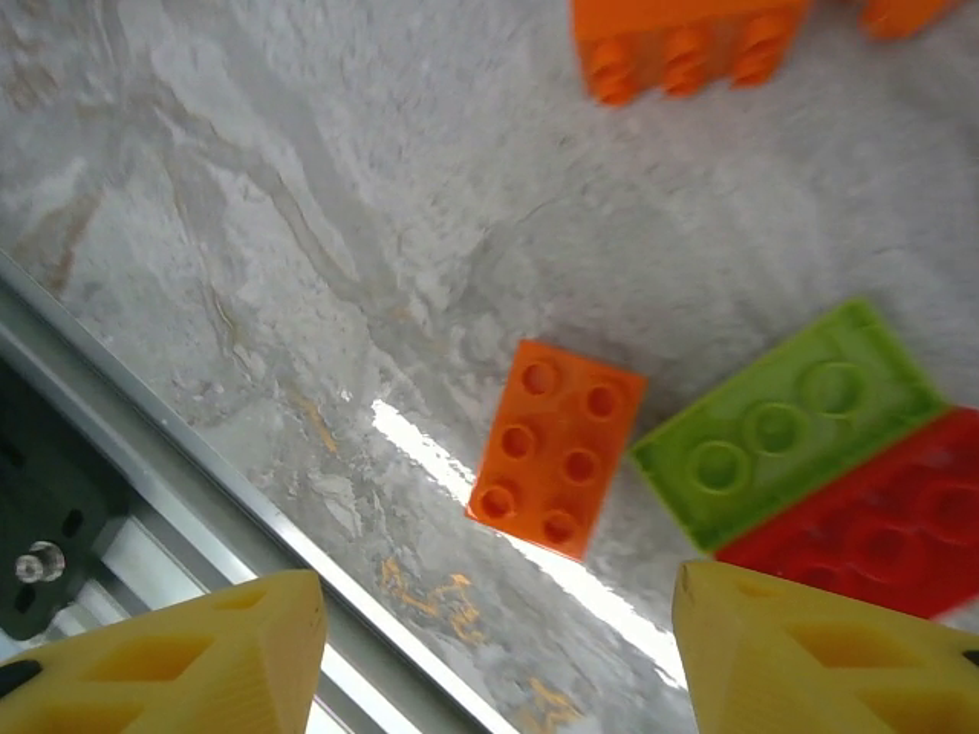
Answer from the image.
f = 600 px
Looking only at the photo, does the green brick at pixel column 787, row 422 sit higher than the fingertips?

Yes.

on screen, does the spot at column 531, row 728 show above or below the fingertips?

In the camera image, the spot at column 531, row 728 is below the fingertips.

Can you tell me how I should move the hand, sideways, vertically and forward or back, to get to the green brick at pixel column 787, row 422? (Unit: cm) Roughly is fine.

Go 7 centimetres to the right, 0 centimetres up and 5 centimetres forward.

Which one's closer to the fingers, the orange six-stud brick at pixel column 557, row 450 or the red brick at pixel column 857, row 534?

The orange six-stud brick sits closer.

